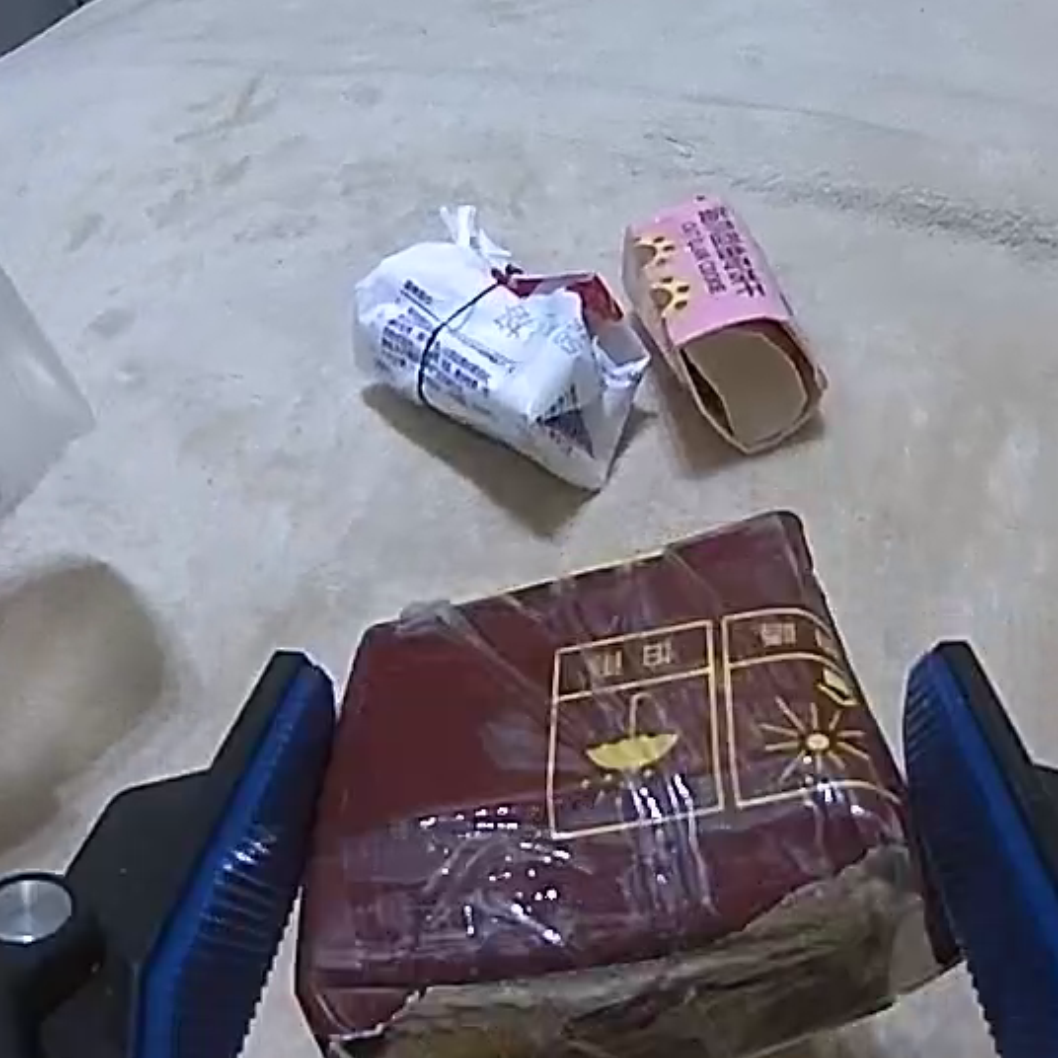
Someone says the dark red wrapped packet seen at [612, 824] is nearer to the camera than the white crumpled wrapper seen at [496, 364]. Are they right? yes
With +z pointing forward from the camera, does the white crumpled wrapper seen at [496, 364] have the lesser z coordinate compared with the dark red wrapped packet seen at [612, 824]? no
